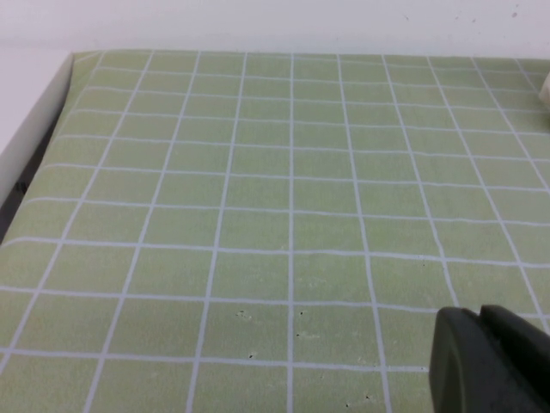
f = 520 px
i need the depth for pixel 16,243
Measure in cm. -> Its depth is about 34.0 centimetres.
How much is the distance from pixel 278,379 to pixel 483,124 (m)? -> About 0.322 metres.
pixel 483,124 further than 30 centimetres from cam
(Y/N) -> Y.
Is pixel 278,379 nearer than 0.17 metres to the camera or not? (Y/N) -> N.
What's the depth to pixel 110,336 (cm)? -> I'd say 28.8 centimetres.
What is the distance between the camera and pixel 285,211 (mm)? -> I'd estimate 374 millimetres.
